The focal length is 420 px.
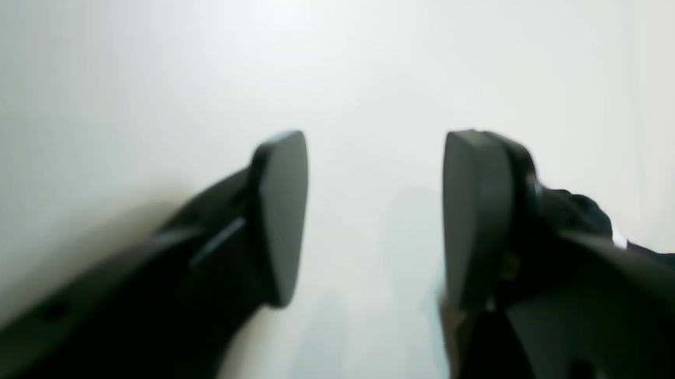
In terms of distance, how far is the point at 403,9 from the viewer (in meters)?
0.184

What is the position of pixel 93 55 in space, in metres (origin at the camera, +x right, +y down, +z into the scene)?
(-0.074, -0.041, 0.136)

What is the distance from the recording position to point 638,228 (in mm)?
290

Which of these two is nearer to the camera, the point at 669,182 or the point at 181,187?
the point at 181,187

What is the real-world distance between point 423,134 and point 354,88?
0.041 meters

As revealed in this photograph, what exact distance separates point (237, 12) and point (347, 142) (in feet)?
0.210

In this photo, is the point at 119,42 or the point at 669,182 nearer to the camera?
the point at 119,42

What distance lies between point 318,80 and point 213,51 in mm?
40

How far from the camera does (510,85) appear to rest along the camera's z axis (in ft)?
0.714

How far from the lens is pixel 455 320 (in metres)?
0.212

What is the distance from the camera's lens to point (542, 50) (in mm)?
227

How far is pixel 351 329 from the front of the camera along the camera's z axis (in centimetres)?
18.4

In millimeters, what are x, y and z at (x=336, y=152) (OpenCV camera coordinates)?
(0, -16, 175)

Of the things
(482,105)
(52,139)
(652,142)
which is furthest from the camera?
(652,142)

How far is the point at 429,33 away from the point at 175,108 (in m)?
0.115

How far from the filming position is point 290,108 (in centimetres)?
16.5

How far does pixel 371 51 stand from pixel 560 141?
13.8 cm

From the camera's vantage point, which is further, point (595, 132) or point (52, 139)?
point (595, 132)

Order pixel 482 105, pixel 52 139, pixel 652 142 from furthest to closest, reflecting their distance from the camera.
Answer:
1. pixel 652 142
2. pixel 482 105
3. pixel 52 139

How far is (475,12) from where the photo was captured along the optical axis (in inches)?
7.98

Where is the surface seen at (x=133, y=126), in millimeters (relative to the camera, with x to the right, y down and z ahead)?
(-65, -20, 142)

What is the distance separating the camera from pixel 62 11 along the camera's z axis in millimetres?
132
